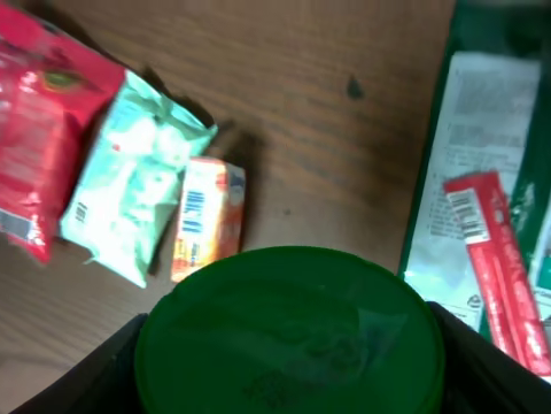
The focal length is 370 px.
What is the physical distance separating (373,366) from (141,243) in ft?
0.699

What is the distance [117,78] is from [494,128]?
0.835 feet

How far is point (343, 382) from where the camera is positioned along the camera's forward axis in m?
0.067

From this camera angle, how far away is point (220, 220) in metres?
0.215

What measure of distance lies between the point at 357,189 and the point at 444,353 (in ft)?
0.607

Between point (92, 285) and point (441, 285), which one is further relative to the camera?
point (92, 285)

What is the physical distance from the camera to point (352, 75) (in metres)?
0.250

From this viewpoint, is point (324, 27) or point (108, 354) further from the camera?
point (324, 27)

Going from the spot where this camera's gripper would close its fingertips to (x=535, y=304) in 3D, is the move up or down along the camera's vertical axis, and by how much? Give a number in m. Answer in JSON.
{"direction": "down", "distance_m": 0.022}

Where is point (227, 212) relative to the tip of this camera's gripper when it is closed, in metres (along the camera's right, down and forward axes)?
(-0.029, -0.031, 0.127)

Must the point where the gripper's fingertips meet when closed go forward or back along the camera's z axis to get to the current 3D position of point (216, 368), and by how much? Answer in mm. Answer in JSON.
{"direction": "back", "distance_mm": 25}

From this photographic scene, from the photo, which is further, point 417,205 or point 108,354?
point 417,205

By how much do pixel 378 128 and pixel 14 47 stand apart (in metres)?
0.265

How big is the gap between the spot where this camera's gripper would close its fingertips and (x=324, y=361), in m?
0.026

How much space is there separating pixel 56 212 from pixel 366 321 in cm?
26.2

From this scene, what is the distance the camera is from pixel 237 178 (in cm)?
23.4

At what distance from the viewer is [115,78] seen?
10.50 inches

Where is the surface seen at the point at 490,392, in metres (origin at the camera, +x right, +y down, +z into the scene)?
(0.033, 0.028, 0.056)

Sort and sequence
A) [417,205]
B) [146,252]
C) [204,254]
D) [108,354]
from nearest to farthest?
[108,354]
[204,254]
[417,205]
[146,252]

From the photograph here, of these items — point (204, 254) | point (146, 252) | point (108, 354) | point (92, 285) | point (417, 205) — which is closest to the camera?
point (108, 354)

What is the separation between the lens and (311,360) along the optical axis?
0.071 meters

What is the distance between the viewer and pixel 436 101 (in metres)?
0.238

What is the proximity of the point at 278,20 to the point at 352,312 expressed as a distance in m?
0.237

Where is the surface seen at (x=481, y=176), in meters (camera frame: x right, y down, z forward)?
(0.125, -0.019, 0.224)

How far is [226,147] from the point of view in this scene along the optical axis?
26.6 cm

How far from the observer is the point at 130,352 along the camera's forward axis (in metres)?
0.074

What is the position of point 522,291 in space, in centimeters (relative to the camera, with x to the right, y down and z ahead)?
(14.4, 4.9, 21.3)
